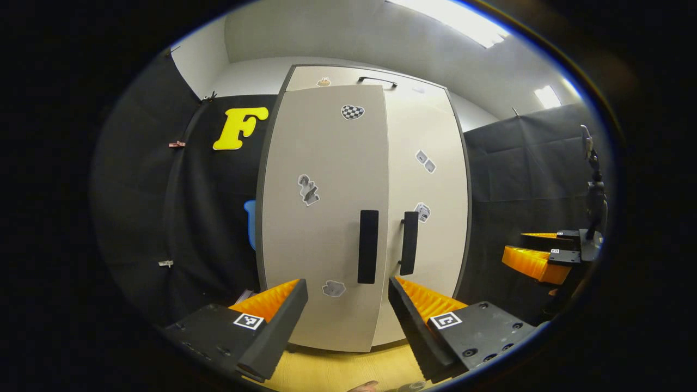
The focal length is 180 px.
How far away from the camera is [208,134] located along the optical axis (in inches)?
26.99

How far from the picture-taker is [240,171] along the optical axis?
0.77 meters

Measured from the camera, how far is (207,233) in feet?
2.19

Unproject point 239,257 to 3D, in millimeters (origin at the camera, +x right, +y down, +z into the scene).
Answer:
(-561, 350, 733)

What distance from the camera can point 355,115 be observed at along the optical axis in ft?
0.92

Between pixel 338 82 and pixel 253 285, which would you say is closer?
pixel 338 82

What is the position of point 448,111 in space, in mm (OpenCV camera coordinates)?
(333, -325, 434)

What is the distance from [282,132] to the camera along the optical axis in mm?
301

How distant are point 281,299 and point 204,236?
0.89 meters

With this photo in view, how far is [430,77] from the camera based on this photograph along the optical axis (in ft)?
3.98

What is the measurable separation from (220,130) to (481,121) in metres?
2.50

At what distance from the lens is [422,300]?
94mm

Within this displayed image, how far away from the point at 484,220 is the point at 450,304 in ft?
4.85

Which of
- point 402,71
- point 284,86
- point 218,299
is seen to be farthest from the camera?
point 402,71

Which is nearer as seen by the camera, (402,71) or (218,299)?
(218,299)

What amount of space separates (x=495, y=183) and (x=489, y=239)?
518 mm

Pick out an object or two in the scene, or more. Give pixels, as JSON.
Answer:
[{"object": "wooden table", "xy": [332, 369]}, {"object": "cabinet", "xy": [362, 212]}]

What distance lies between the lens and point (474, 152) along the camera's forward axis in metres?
1.24
